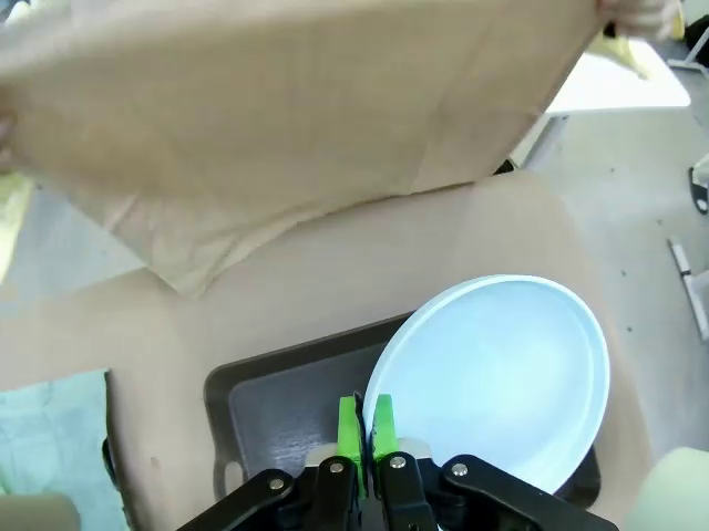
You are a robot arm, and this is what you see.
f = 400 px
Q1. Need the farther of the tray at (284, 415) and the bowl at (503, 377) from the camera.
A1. The tray

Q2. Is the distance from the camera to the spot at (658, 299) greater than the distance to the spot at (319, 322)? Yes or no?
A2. Yes

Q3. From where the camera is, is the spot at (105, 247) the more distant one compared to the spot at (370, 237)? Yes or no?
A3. Yes

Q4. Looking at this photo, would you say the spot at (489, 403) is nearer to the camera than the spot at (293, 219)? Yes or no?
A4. Yes

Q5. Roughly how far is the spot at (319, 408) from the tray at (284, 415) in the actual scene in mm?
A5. About 38 mm

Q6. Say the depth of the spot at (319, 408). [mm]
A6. About 409 mm

